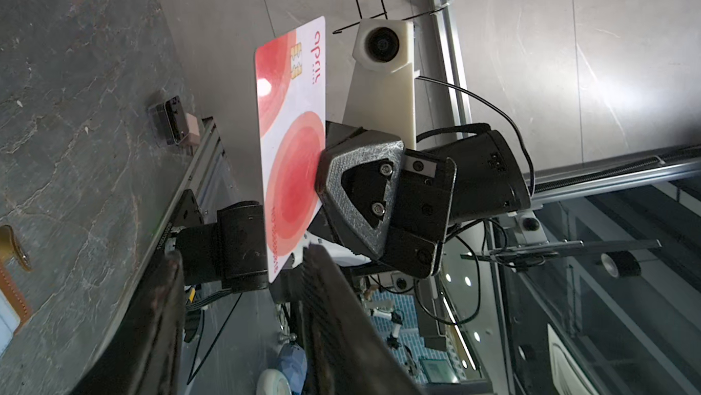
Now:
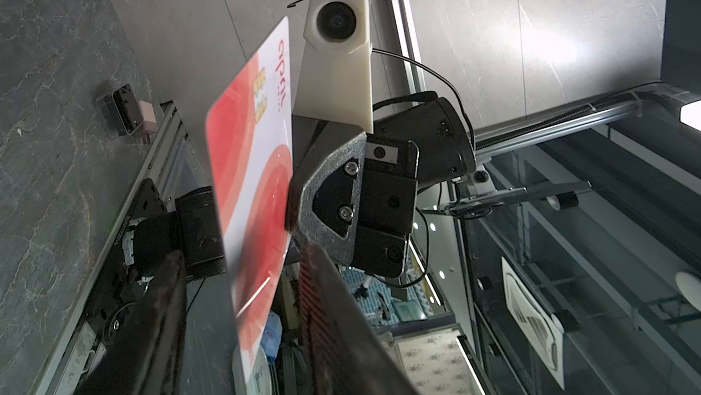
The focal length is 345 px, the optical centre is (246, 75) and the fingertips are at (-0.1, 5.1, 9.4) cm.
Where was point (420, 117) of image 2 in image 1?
[469, 150]
